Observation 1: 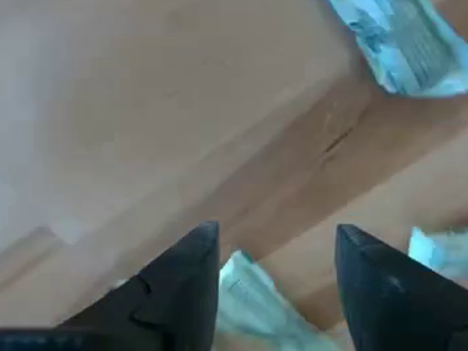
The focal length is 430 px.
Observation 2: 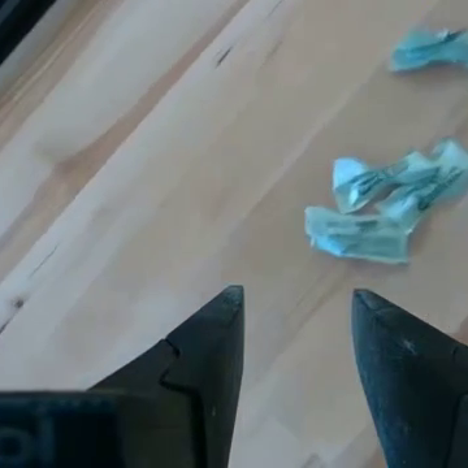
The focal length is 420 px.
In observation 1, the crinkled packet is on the right.
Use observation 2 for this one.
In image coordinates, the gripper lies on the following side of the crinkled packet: left.
